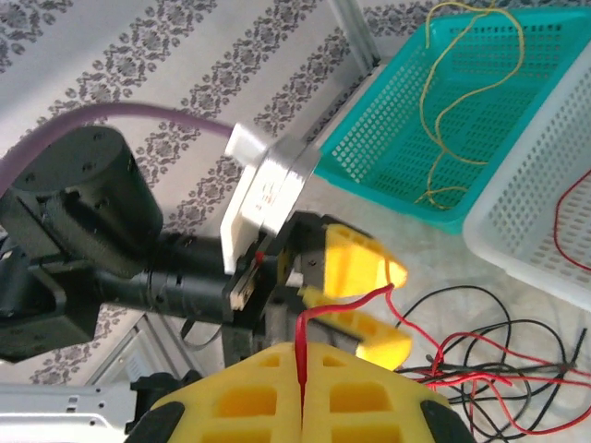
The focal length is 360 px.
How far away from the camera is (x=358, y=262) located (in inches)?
9.81

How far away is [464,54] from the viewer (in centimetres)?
60.9

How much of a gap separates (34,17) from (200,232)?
44.3 cm

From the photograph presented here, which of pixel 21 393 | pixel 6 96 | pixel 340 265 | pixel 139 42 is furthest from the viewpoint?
pixel 139 42

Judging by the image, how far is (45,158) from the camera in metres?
0.183

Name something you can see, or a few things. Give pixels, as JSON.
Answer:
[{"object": "red cable", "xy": [343, 307]}]

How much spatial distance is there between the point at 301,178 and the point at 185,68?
1.854 ft

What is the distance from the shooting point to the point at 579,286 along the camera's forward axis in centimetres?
30.0

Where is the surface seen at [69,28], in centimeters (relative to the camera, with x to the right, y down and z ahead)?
(-32.7, -28.6, 52.0)

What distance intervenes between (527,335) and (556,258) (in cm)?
9.5

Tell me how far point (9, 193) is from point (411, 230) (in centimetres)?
48.0

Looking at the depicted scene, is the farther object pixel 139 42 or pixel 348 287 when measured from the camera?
pixel 139 42

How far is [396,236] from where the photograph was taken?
545 mm

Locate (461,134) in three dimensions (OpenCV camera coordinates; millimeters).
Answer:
(264, -146, 577)

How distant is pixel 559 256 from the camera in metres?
0.410

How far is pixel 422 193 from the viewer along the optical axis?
55.7 centimetres

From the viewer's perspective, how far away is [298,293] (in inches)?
7.39

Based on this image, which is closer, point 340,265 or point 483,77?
point 340,265
